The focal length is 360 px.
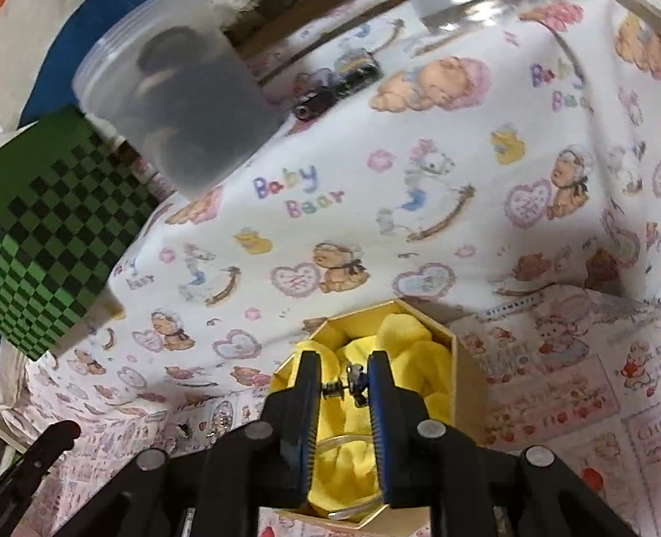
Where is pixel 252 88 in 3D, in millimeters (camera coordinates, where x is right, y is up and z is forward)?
(-44, 100, 177)

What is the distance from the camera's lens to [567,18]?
9.2 centimetres

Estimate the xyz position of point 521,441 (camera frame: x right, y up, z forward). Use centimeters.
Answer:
(8.7, -8.0, 13.2)

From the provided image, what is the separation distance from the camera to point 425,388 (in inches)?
6.30

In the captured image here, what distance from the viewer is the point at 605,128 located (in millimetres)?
108

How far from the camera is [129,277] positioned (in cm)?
20.5

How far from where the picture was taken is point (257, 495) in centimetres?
6.4

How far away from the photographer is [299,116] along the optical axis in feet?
0.516

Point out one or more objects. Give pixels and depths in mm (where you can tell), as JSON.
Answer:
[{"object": "small earring", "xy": [345, 385]}, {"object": "green checkered tissue box", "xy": [49, 238], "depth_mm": 184}, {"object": "frosted plastic jar", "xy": [183, 91], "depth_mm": 153}, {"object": "small hexagonal box", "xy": [465, 362], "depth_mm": 146}]

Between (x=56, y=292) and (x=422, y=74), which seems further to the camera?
(x=56, y=292)

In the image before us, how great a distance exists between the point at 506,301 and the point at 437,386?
0.083 m

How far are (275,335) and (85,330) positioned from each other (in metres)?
0.171

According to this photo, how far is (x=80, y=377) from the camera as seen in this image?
295 millimetres

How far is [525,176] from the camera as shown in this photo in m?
0.143

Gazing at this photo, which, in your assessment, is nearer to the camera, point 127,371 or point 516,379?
point 516,379

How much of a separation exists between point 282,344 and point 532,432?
0.162m

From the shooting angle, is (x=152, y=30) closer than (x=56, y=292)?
Yes

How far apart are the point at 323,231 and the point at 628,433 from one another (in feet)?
0.580
